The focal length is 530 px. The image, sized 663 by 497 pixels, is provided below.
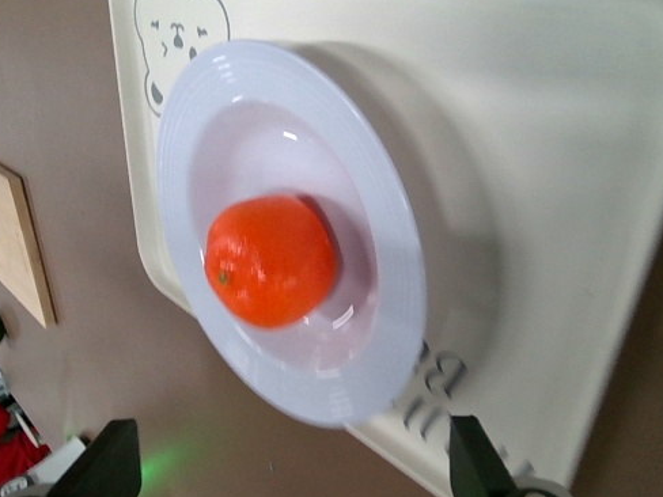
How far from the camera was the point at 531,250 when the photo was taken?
0.223m

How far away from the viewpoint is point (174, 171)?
357 mm

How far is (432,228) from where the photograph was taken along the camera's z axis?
10.15 inches

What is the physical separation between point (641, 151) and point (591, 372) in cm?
9.4

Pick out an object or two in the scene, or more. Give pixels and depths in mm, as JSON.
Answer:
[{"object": "orange", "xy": [275, 261], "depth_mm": 276}, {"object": "plate", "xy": [368, 170], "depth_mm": 228}]

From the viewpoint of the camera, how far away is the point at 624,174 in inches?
7.38

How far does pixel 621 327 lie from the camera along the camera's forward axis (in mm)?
201

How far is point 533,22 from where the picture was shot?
193mm

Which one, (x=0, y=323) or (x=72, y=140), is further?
(x=0, y=323)

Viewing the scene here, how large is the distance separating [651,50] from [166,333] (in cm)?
46.9

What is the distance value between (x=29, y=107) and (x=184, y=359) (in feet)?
1.164

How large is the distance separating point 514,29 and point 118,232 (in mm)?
442

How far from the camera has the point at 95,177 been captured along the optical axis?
20.80 inches

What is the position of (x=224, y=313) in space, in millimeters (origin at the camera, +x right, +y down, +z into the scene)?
(-75, 45, 373)

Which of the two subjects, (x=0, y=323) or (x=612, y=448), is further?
(x=0, y=323)

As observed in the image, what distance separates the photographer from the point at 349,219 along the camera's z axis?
0.972ft

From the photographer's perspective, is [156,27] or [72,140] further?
[72,140]

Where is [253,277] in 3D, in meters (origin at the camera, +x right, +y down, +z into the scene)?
(-0.041, 0.015, 0.278)
